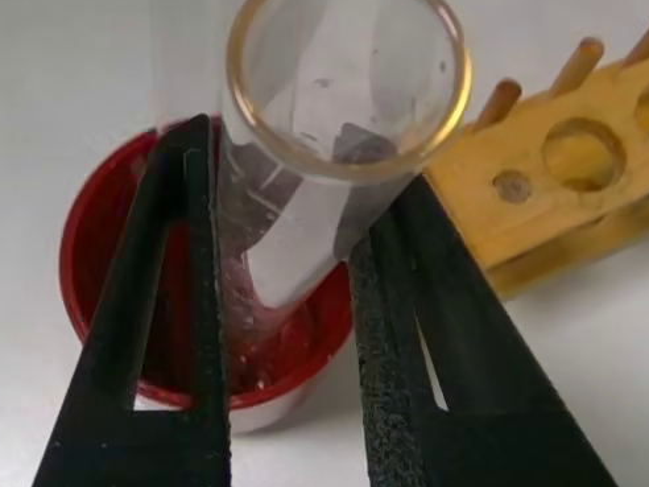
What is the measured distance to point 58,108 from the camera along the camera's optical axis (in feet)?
1.102

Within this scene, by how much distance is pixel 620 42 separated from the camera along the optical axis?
0.362 metres

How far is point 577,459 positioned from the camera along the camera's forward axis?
3.14 inches

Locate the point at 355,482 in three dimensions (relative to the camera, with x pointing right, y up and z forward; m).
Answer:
(0.009, -0.080, 0.298)

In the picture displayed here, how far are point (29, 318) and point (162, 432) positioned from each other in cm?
24.7

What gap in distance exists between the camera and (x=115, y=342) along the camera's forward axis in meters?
0.090

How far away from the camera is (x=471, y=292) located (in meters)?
0.098

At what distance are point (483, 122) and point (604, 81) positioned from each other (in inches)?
1.50

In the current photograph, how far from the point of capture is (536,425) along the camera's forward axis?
0.272 feet

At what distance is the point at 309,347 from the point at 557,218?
7.5cm

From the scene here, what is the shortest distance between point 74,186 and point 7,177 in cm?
2.8

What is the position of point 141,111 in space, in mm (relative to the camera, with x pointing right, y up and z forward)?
(-75, 54, 338)

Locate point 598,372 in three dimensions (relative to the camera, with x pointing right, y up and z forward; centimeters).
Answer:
(9.4, -4.4, 31.6)

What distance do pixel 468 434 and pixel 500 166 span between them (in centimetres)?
16.8

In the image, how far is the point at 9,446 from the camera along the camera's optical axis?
29.2 centimetres

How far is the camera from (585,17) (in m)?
0.365

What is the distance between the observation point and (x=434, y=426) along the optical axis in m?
0.082
